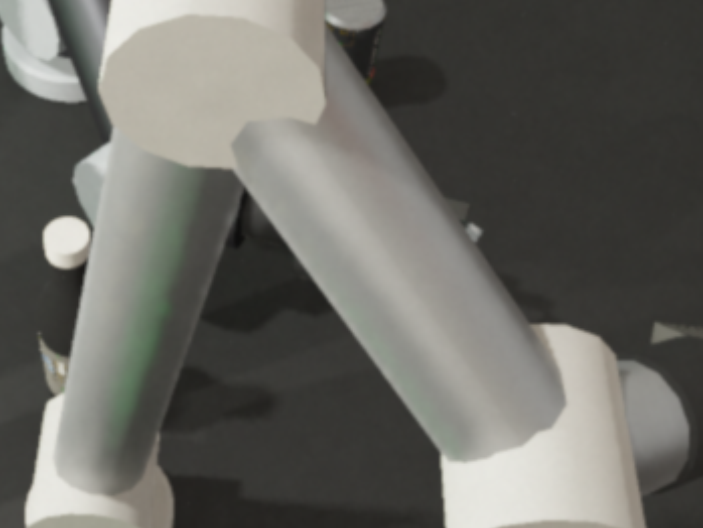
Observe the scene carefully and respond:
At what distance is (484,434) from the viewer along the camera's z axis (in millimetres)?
493

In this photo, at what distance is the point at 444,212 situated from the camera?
18.73 inches

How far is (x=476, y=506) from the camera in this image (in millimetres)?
493

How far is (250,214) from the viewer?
913 millimetres

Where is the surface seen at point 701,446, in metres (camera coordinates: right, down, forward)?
(0.164, 0.085, 0.558)

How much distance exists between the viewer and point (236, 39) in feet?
1.31

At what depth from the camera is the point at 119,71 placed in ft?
1.35

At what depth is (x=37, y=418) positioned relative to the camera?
937 mm

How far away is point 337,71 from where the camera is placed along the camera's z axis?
44.4 cm

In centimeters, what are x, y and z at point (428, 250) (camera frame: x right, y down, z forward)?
(3.1, -0.5, 46.4)

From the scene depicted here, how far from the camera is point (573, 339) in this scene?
0.53 m
